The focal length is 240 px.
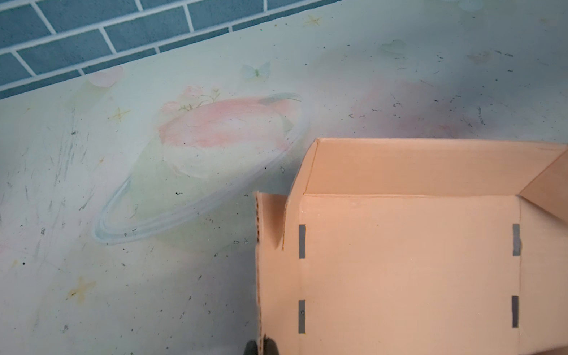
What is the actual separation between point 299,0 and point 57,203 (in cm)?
45.3

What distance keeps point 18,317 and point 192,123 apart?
0.782 feet

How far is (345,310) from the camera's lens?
146 millimetres

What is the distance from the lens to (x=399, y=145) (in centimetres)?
13.2

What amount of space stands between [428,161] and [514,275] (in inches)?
3.79

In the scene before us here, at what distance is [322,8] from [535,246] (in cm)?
42.7

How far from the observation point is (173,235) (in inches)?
8.49

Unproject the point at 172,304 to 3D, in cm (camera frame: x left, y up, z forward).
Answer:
(9.2, -9.8, 18.2)

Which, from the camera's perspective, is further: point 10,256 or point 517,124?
point 517,124

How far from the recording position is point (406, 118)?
0.301 meters

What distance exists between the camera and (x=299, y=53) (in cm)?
37.7

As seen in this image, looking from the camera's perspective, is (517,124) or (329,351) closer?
(329,351)

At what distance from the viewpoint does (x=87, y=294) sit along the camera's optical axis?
0.604 ft

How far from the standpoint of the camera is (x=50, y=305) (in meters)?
0.178

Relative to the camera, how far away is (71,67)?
0.346 metres

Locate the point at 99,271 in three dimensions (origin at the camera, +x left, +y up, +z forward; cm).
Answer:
(16.5, -7.9, 19.5)

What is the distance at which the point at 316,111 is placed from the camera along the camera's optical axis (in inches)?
12.12

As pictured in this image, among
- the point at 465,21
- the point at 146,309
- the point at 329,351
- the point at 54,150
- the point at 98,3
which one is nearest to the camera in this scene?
the point at 329,351

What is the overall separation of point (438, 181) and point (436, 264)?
0.161 feet

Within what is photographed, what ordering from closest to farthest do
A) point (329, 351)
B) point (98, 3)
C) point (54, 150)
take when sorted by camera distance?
point (329, 351), point (54, 150), point (98, 3)

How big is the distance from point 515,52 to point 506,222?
12.14 inches

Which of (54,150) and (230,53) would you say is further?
(230,53)

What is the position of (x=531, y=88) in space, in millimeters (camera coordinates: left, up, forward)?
(-286, 94, 328)
